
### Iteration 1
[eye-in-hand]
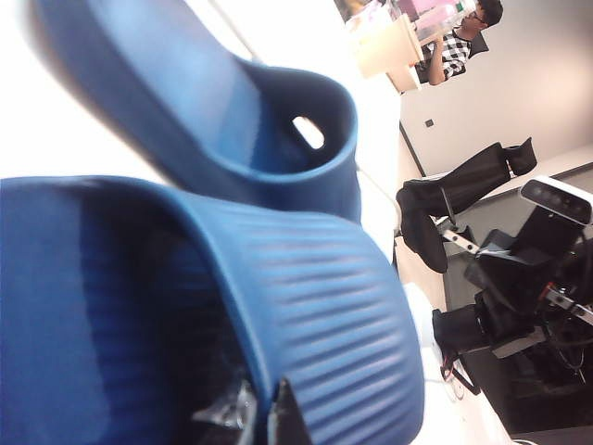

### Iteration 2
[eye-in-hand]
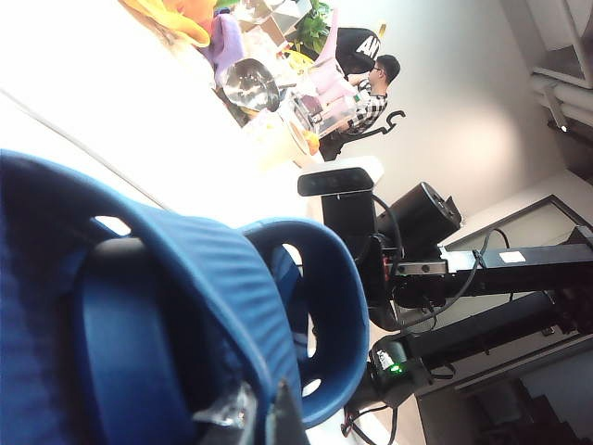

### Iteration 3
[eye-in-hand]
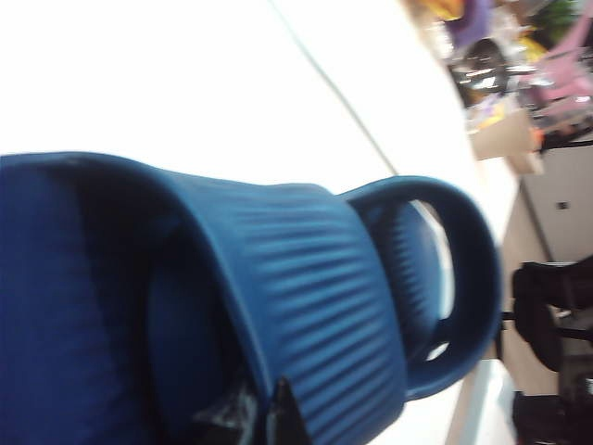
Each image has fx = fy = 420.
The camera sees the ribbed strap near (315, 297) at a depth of 13 centimeters.
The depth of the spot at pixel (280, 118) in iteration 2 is 83 centimeters.
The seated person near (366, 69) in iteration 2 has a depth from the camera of 185 centimeters.
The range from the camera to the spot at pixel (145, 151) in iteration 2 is 51 centimeters.
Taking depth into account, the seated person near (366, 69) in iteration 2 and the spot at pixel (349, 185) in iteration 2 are 165 centimeters apart.
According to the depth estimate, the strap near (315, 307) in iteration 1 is 13 centimeters from the camera.
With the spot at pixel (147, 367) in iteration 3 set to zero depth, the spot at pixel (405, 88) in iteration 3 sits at 48 centimeters.
